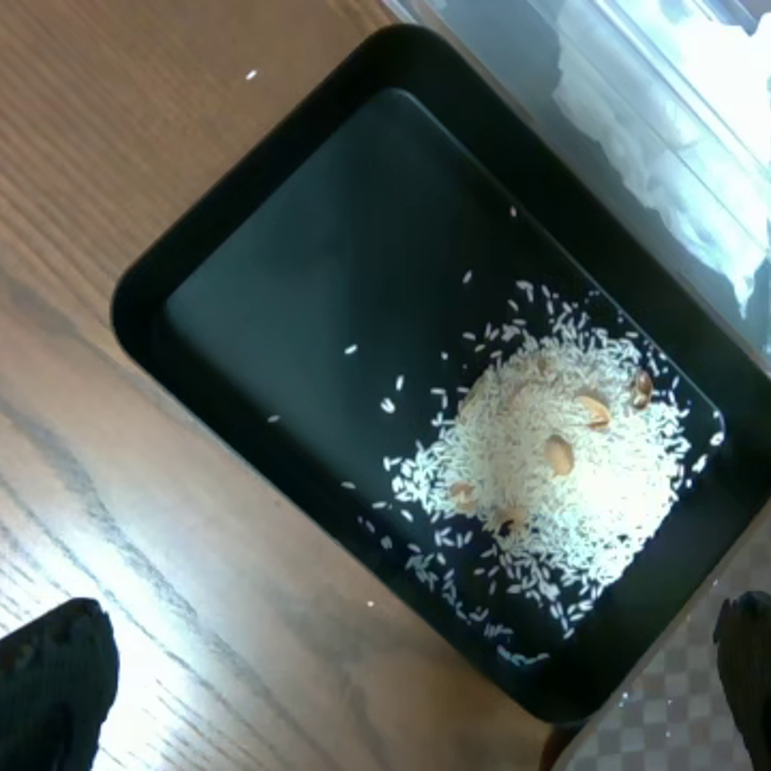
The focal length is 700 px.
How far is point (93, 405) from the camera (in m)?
0.301
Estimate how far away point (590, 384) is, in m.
0.346
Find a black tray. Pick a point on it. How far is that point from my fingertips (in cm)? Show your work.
Where the fingertips would meet: pixel (405, 634), depth: about 9.5 cm
Black tray: pixel (403, 191), depth: about 33.2 cm
Forward = object depth - fingertip depth = 33.2 - 9.5 = 23.7 cm
Right of the fingertips: about -0.3 cm
Down from the fingertips: about -12.7 cm
Straight-line distance = sqrt(forward^2 + right^2 + down^2) = sqrt(23.7^2 + (-0.3)^2 + (-12.7)^2) = 26.9 cm
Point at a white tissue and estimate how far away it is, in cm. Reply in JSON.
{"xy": [679, 170], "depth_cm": 30.9}
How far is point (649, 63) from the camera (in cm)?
25.9
